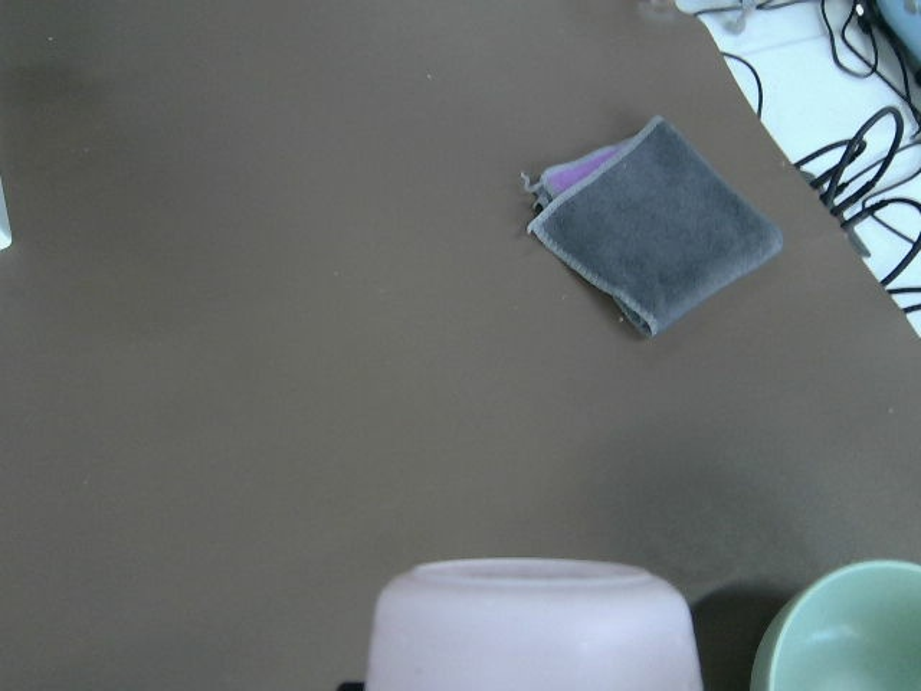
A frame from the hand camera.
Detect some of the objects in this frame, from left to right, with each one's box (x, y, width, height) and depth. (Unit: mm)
1. white plastic object: [366, 559, 336, 132]; 102 mm
2. gray cloth: [528, 117, 255, 218]; 474 mm

